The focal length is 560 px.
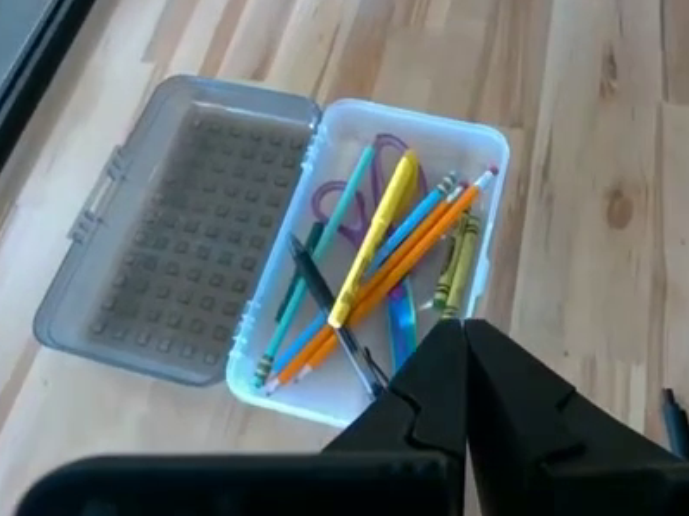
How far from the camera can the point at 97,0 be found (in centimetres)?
54.0

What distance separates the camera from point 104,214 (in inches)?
17.54

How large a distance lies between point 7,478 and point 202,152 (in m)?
0.253

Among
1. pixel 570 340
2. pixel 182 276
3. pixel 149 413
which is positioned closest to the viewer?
pixel 570 340

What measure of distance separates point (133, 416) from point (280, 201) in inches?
6.88

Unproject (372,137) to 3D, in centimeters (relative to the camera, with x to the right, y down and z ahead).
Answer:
(2.2, -9.0, 41.8)

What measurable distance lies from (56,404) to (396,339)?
0.750 ft

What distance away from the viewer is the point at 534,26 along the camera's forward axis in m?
0.452

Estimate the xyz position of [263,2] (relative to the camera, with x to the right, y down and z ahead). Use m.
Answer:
(-0.071, -0.229, 0.510)

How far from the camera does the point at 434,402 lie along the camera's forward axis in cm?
7.1

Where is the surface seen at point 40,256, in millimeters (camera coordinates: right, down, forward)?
(-221, -1, 442)

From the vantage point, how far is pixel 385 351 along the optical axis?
1.183 ft

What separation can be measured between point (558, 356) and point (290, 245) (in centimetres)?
18.9

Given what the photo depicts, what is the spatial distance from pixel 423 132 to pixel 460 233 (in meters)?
0.079

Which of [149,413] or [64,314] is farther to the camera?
[64,314]

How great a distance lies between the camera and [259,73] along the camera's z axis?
478 mm

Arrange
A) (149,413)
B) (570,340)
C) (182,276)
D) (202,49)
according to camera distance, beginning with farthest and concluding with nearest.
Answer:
1. (202,49)
2. (182,276)
3. (149,413)
4. (570,340)

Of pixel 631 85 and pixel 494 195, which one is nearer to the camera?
pixel 494 195

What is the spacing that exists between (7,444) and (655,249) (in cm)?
44.7

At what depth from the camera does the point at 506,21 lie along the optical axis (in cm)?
45.9

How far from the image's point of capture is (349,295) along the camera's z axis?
359mm

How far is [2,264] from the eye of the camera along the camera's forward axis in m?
0.444

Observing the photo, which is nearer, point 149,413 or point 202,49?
point 149,413
